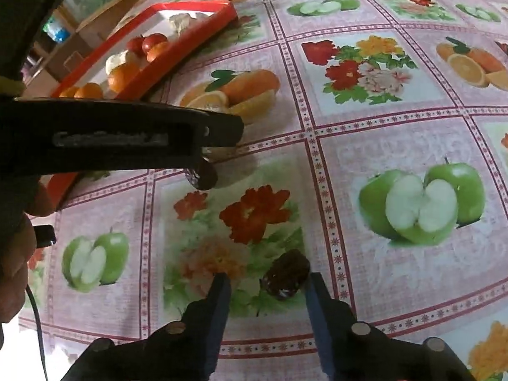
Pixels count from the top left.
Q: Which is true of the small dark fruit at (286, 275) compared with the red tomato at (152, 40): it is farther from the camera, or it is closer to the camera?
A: closer
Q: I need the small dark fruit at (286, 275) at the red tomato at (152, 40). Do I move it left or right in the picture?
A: left
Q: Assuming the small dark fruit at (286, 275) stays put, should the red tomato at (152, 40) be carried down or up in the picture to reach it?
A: down
